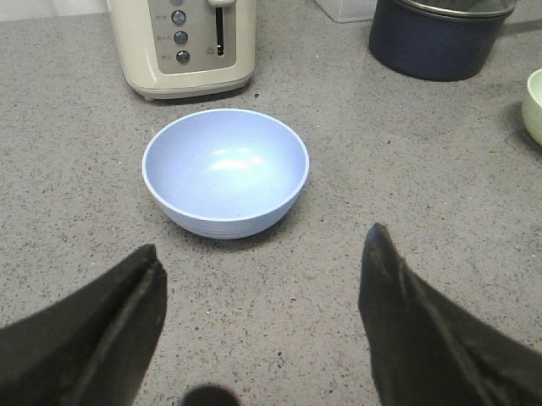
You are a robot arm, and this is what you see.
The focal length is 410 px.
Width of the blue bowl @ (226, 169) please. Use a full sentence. The width across the blue bowl @ (226, 169) works out to 12.8cm.
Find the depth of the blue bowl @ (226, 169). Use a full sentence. The range from the camera to the blue bowl @ (226, 169) is 39.2cm.
